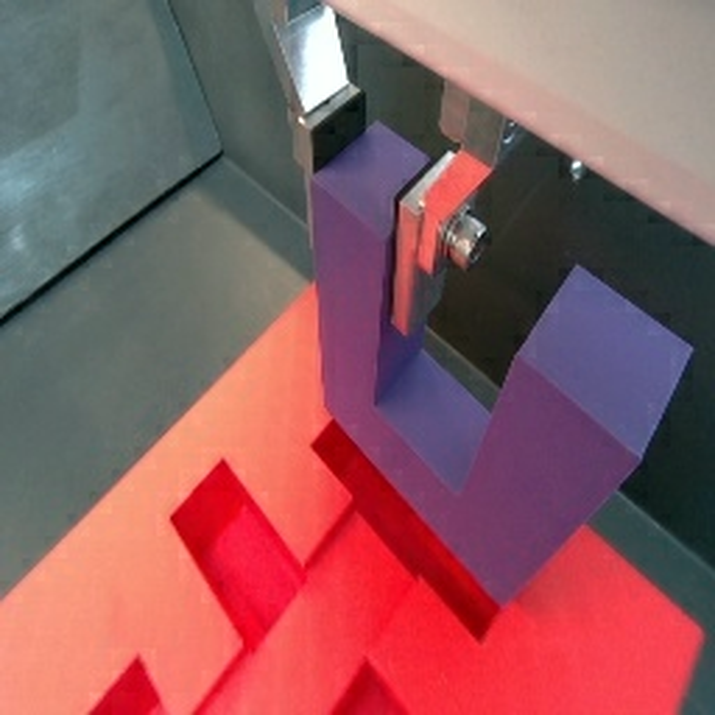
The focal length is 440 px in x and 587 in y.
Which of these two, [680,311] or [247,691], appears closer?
[247,691]

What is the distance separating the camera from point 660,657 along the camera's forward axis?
6.71 inches

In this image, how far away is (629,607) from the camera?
0.179 meters

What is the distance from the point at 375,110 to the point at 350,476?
0.180 m

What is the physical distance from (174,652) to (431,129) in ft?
0.816

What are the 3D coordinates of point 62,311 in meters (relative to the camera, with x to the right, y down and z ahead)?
(-0.238, -0.029, 0.359)

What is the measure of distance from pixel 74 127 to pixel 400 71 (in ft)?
0.989

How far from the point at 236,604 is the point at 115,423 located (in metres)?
0.140

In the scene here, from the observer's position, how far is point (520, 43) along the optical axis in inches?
2.54

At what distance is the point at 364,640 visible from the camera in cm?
19.0

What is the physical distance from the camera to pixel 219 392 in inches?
9.63

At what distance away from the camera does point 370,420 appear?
18.9cm

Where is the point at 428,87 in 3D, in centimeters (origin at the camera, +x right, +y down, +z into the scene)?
(4.7, -12.0, 25.7)

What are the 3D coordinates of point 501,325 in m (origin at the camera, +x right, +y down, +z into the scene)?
(0.097, -0.015, 0.279)

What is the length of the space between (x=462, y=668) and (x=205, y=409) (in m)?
0.159

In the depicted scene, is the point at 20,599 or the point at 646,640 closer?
the point at 646,640

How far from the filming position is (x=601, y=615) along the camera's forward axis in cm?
17.9

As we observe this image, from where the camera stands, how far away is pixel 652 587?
0.182 m

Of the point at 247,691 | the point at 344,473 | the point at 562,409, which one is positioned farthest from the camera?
the point at 344,473

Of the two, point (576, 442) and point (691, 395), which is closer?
point (576, 442)

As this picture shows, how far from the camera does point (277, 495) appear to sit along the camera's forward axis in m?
0.214

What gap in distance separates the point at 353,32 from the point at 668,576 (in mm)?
302

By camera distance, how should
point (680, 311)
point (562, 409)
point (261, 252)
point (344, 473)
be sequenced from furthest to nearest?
1. point (261, 252)
2. point (344, 473)
3. point (680, 311)
4. point (562, 409)
